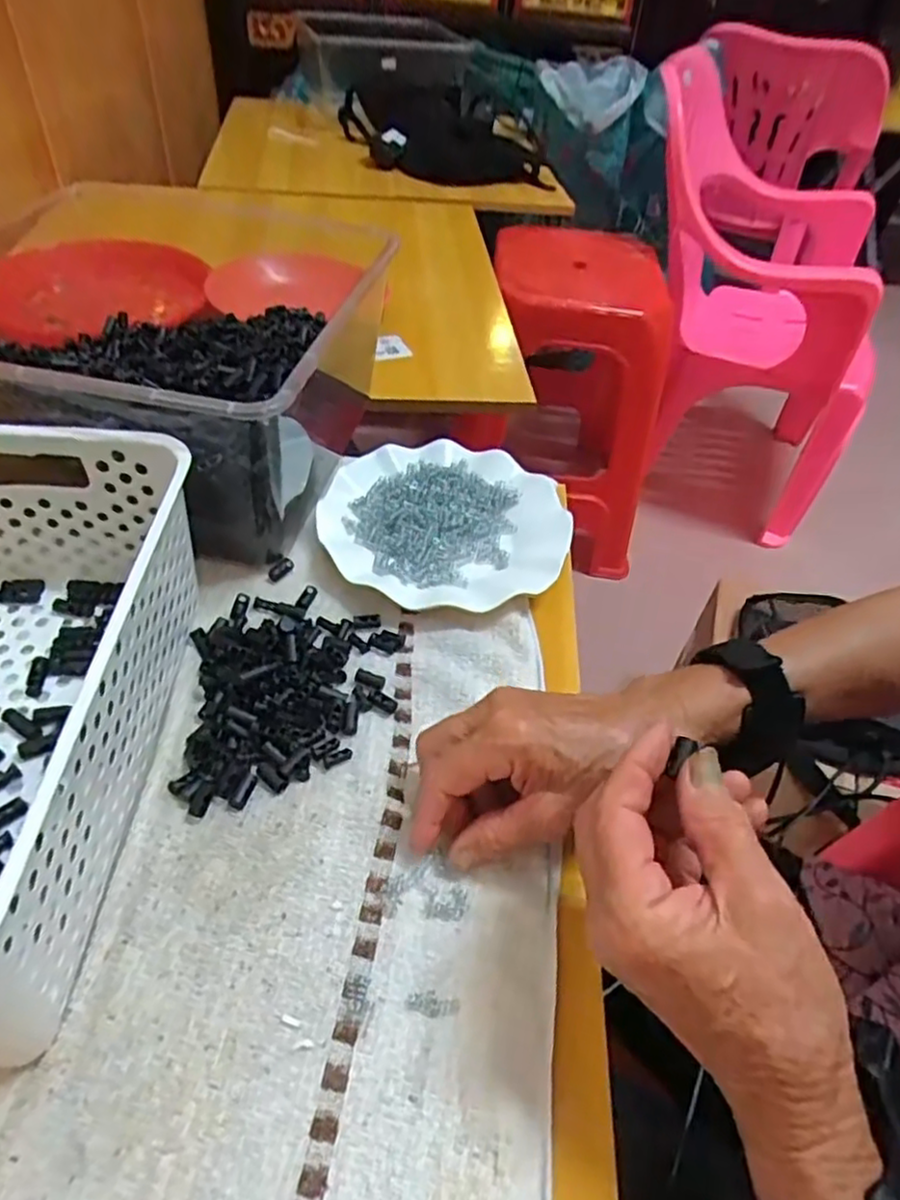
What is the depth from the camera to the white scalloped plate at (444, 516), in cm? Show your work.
Edges: (315, 526), (572, 526)
Physical size parallel to the image plane: about 19.8 cm
Size in the image = 572 - 315 = 257 px
Focal length: about 680 px
Distance from the camera = focal length * physical size / size in the image = 680 * 19.8 / 257 = 52.4 cm
